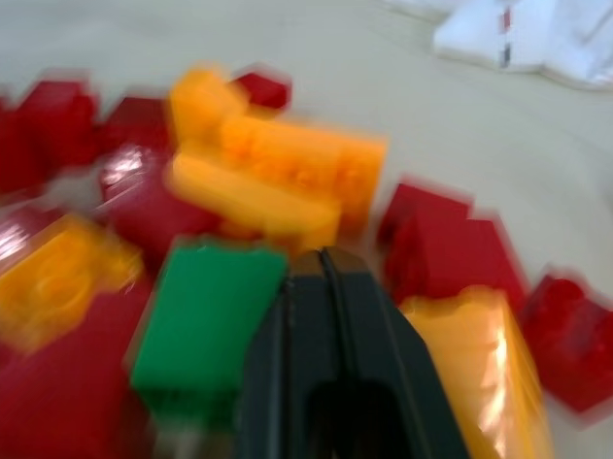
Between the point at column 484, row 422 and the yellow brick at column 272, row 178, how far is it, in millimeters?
96 millimeters.

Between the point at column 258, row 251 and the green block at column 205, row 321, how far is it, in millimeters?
23 millimeters.

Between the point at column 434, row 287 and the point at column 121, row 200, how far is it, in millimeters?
101 millimeters.

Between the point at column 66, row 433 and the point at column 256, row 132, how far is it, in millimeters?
103 millimeters.

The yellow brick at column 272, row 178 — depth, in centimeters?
13.7 centimeters.

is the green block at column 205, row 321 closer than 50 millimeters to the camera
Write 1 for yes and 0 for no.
0

